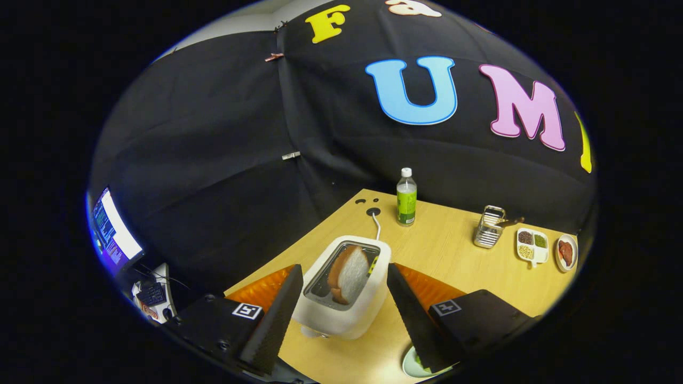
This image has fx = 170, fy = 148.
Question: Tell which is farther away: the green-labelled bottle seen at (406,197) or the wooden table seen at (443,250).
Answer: The green-labelled bottle.

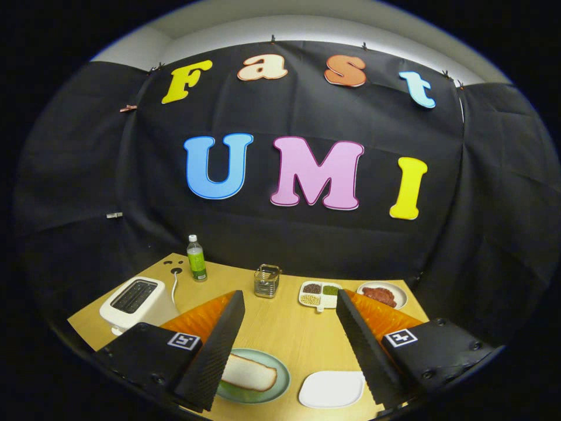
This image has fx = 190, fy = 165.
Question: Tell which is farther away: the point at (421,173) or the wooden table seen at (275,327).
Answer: The point at (421,173).

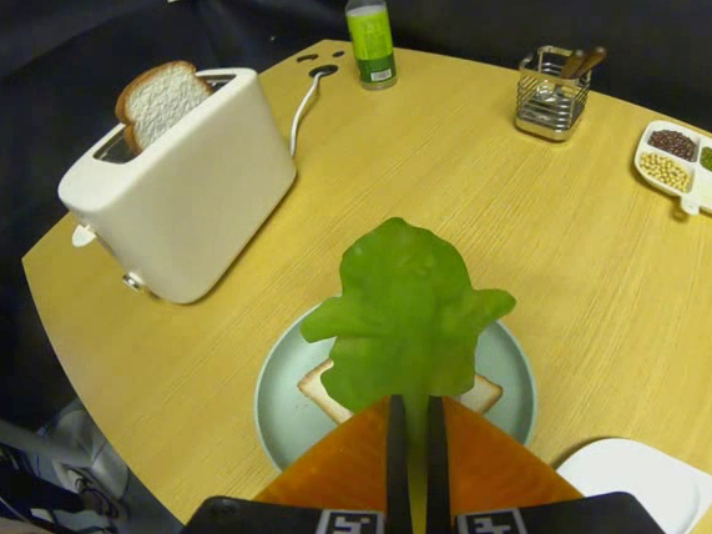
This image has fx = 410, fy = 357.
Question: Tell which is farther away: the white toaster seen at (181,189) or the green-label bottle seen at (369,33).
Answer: The green-label bottle.

